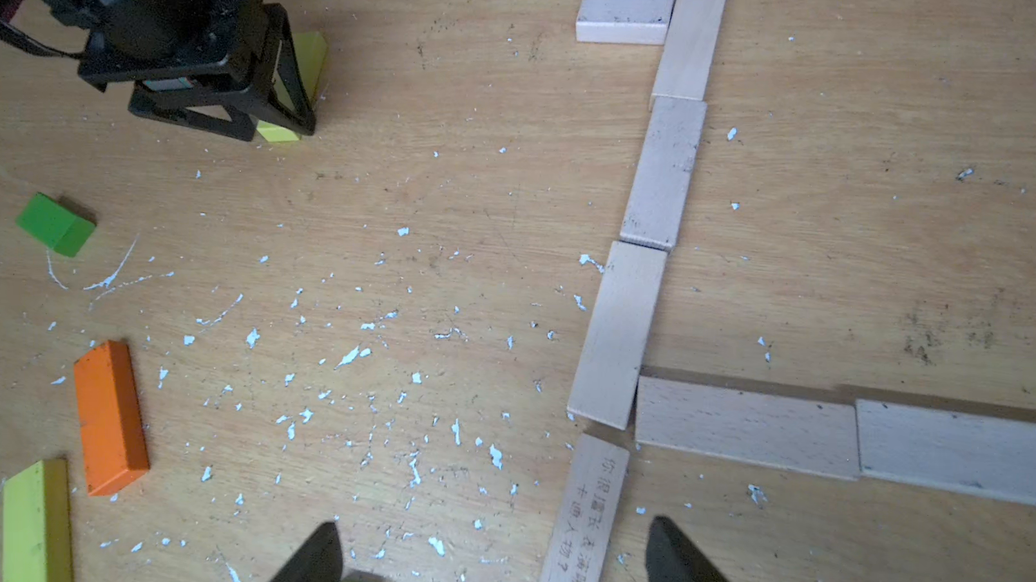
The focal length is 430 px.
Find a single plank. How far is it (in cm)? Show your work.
Location: (623, 15)
Edge pixels: (577, 14), (670, 18)
Span in pixels = sqrt((670 - 577)^2 + (18 - 14)^2) = 93 px
Physical span ≈ 6.0 cm
Distance from the camera = focal length * physical span / span in pixels = 430 * 6.0 / 93 = 27.7 cm
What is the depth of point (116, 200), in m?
0.352
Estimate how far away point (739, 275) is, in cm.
23.1
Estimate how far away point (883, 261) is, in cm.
21.8
